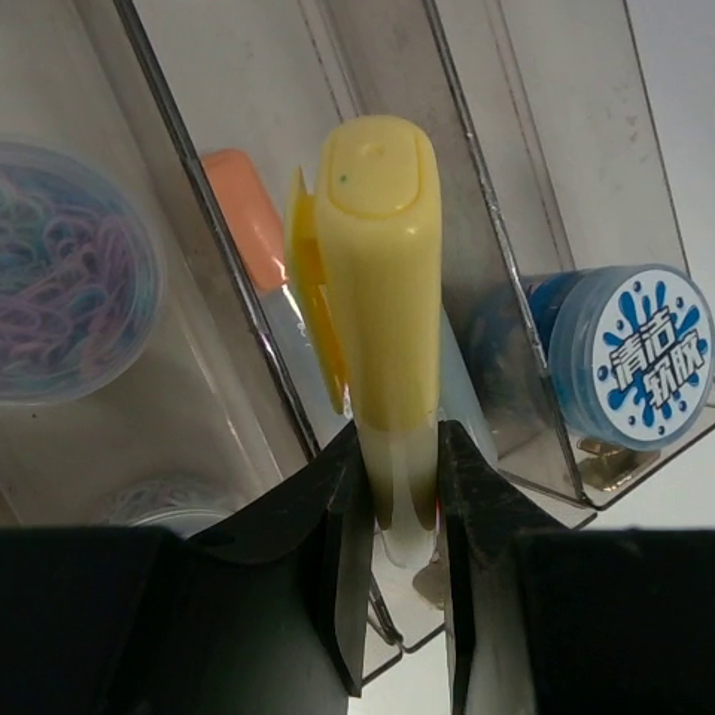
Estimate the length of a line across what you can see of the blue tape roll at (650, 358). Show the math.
Physical size ~ 6.0 cm
Edges: (631, 265), (631, 449)
Size in pixels = 449 - 265 = 184 px
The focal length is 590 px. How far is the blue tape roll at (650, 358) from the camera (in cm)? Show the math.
Distance = focal length * physical size / size in pixels = 590 * 6.0 / 184 = 19.2 cm
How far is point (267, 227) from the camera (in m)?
0.18
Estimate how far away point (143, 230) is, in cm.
13.6
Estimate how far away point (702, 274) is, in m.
0.31
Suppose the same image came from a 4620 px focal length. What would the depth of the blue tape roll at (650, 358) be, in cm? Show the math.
Distance = focal length * physical size / size in pixels = 4620 * 6.0 / 184 = 150.7 cm
